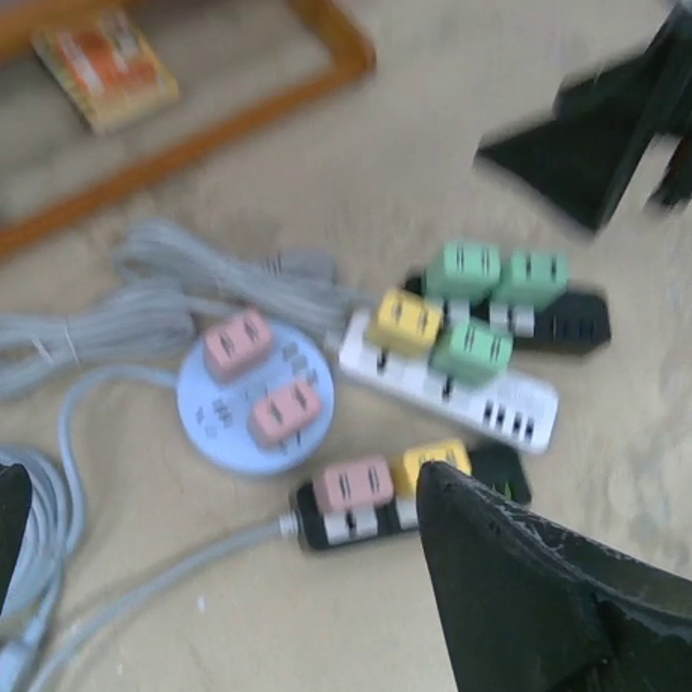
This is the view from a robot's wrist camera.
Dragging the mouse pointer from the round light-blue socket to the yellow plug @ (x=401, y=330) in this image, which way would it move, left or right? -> right
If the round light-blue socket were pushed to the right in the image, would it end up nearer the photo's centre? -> yes
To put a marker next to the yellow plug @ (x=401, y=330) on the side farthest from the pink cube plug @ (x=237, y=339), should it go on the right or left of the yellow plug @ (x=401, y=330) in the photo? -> right
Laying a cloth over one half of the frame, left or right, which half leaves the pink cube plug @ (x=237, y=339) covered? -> left
